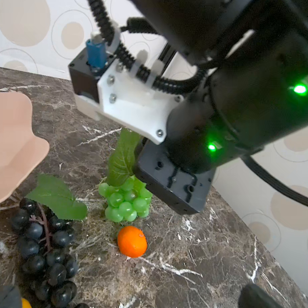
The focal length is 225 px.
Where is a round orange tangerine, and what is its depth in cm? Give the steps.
Position in the image: (132, 241)
Opposite edges: (117, 242), (147, 242)
Size in the image = 147 - 117 = 30 px
Actual size: about 4.1 cm
Distance from the camera = focal length * actual size / size in the image = 225 * 4.1 / 30 = 30.7 cm
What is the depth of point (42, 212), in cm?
26.5
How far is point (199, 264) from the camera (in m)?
0.387
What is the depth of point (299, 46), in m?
0.094
